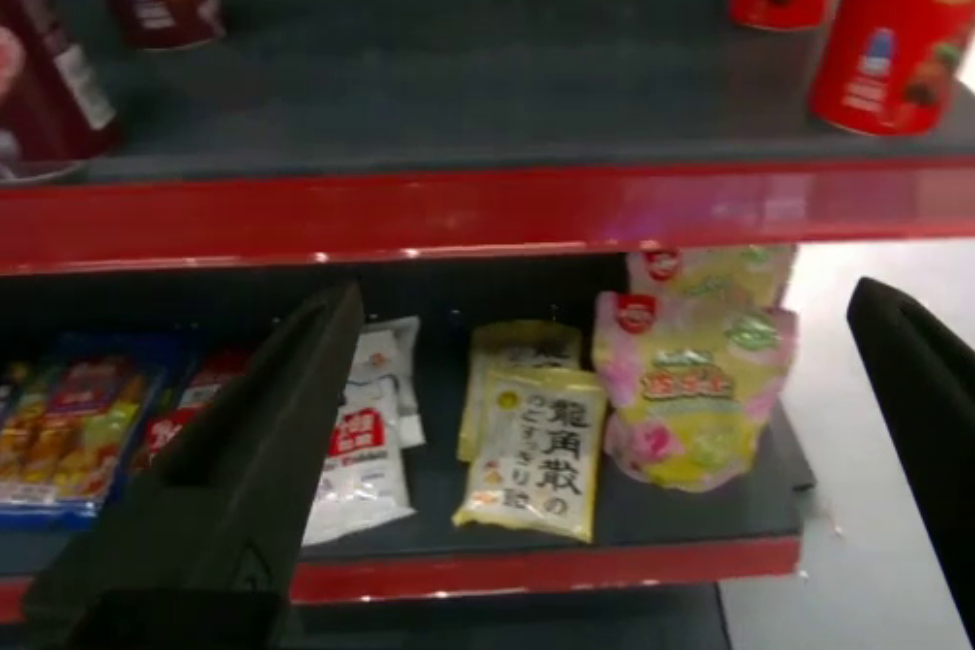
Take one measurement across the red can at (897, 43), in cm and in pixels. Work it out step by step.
Physical size ≈ 5.9 cm
Opposite edges: (834, 22), (960, 64)
Apparent size = √((960 - 834)² + (64 - 22)²) = 133 px
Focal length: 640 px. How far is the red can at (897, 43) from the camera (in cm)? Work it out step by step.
Distance = focal length × physical size / apparent size = 640 × 5.9 / 133 = 28.4 cm
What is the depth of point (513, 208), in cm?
30.3
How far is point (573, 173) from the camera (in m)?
0.301
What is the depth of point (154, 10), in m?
0.388
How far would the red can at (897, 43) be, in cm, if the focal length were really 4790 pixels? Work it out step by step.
Distance = focal length × physical size / apparent size = 4790 × 5.9 / 133 = 212.5 cm
